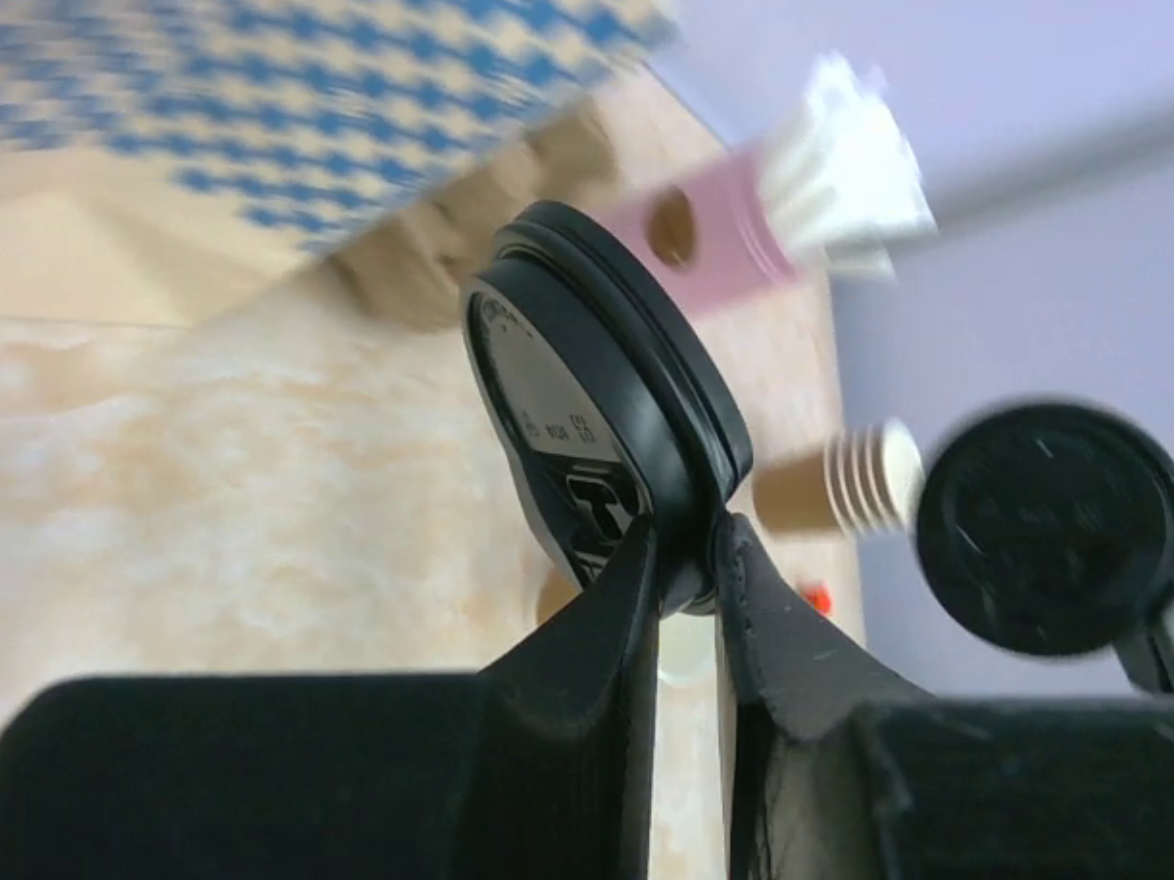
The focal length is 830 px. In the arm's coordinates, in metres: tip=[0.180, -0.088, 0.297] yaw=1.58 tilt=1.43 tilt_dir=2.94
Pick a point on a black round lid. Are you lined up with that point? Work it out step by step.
Black round lid: at (1051, 529)
Where the gripper would land if lowered vertically: (29, 673)
Error right in the image: about 0.162 m
Error up in the image: about 0.040 m
Image right, in the arm's axes = (cos(yaw), sin(yaw)) = (cos(1.58), sin(1.58)) = (-0.009, 1.000)
Image up, in the arm's axes = (-sin(yaw), cos(yaw)) = (-1.000, -0.009)
Move = error right * image right + error up * image up = 0.162 * (-0.009, 1.000) + 0.040 * (-1.000, -0.009) = (-0.041, 0.162) m
New position = tip + move = (0.180, -0.088) + (-0.041, 0.162) = (0.139, 0.074) m
Length of the move = sqrt((-0.041)^2 + 0.162^2) = 0.167 m
Lined up (within 0.02 m)? 0.167 >= 0.02, so no
